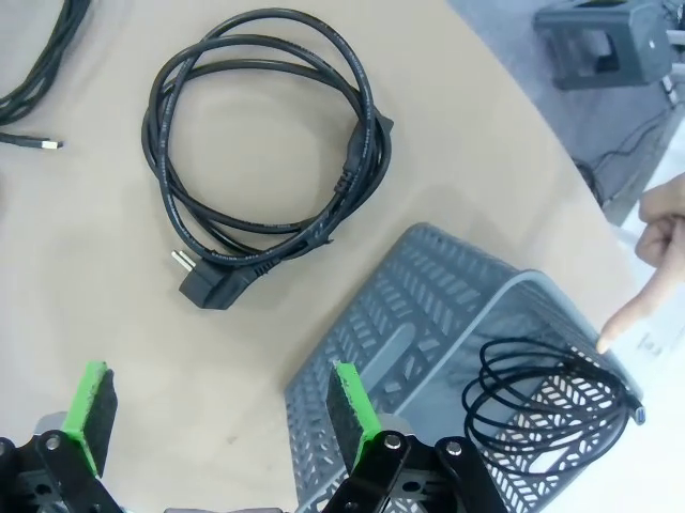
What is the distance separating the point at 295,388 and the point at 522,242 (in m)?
0.229

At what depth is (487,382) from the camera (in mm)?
375

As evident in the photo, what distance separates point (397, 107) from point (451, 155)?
54 mm

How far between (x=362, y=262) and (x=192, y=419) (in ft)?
0.698

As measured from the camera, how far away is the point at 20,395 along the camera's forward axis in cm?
27.7

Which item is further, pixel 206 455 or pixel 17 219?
pixel 206 455

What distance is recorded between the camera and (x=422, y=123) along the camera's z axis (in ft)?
0.839

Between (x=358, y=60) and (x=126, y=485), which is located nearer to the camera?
(x=358, y=60)

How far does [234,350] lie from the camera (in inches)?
11.74

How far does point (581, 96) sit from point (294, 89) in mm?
1432

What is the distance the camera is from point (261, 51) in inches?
8.63

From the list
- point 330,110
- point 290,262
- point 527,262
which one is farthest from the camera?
point 527,262

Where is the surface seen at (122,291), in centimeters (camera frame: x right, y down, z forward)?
(-16.7, 2.1, 26.2)

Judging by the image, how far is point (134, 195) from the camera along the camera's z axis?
238 mm

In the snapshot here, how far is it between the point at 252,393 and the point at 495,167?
0.902ft

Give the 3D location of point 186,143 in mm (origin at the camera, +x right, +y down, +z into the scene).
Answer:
(-103, -79, 233)

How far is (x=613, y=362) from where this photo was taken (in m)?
0.272

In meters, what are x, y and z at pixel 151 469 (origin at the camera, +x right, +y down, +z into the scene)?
(-0.205, 0.220, 0.339)

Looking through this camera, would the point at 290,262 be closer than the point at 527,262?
Yes

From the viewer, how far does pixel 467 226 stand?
0.966 feet

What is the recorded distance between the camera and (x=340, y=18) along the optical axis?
0.218 meters

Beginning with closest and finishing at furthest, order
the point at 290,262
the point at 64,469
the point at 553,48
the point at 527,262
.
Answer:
the point at 64,469
the point at 290,262
the point at 527,262
the point at 553,48

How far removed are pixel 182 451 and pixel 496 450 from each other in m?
0.345
